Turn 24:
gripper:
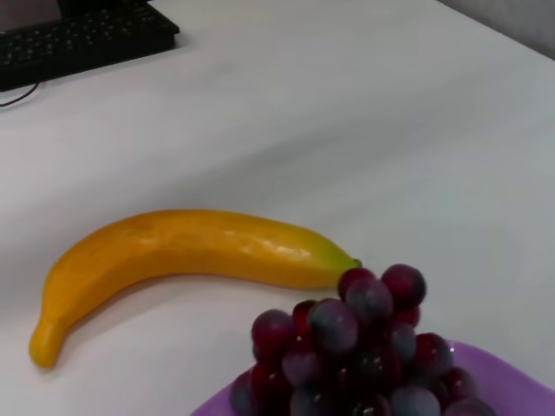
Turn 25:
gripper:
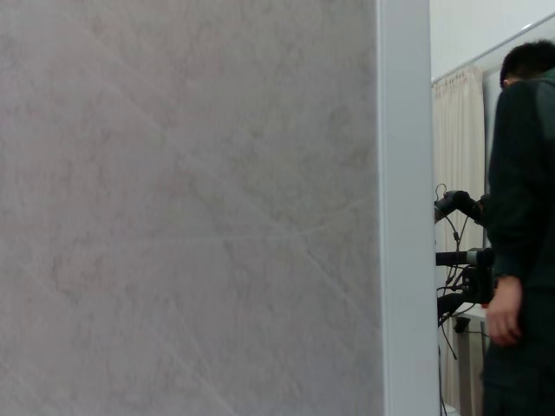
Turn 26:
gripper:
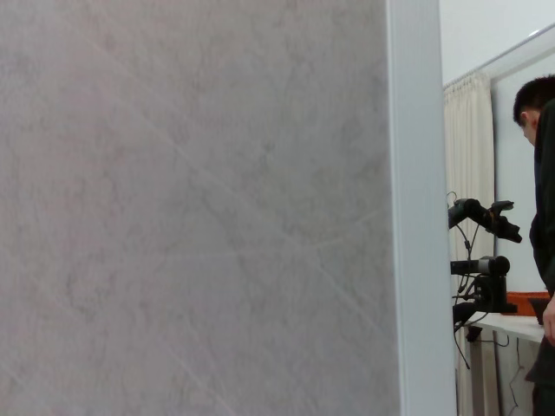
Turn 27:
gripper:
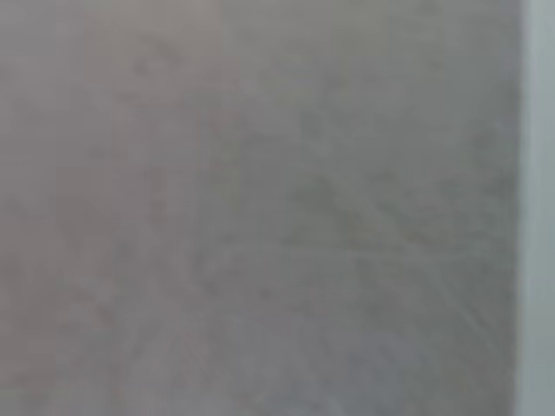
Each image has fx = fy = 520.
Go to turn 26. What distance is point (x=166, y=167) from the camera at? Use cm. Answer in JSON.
{"result_cm": 50.4}
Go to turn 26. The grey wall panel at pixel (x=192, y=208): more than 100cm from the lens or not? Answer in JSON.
{"result": false}
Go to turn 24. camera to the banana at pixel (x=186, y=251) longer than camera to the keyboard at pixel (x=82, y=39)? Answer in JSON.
{"result": false}
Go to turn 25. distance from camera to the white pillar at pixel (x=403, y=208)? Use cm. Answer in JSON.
{"result_cm": 54.4}
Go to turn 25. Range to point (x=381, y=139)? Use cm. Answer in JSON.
{"result_cm": 54.6}
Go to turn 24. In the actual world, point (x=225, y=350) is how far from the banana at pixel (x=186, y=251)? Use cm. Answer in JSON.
{"result_cm": 6.2}
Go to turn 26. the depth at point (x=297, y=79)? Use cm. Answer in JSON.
{"result_cm": 53.7}
